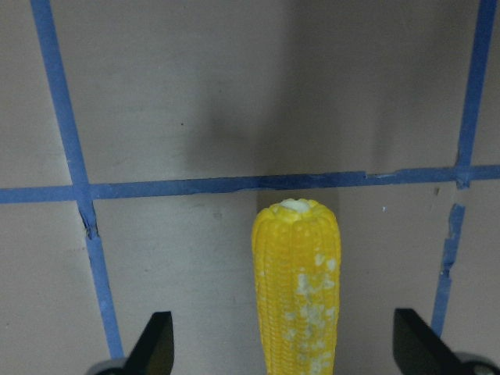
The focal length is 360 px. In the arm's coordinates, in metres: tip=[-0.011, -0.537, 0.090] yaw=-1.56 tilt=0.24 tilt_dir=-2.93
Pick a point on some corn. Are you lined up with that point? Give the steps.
Corn: pixel (295, 236)
Going straight down, the gripper lands at: (271, 271)
Gap right in the image ≈ 0.012 m
Gap up in the image ≈ 0.021 m
Image right, in the arm's axes = (cos(yaw), sin(yaw)) = (cos(-1.56), sin(-1.56)) = (0.011, -1.000)
Image up, in the arm's axes = (-sin(yaw), cos(yaw)) = (1.000, 0.011)
Move = gap right × image right + gap up × image up = 0.012 × (0.011, -1.000) + 0.021 × (1.000, 0.011) = (0.021, -0.012) m
Goal = tip + move = (-0.011, -0.537) + (0.021, -0.012) = (0.010, -0.549) m
Length of the move = √(0.021² + (-0.012)²) = 0.024 m
Lined up (within 0.02 m)? 0.024 ≥ 0.02, so no
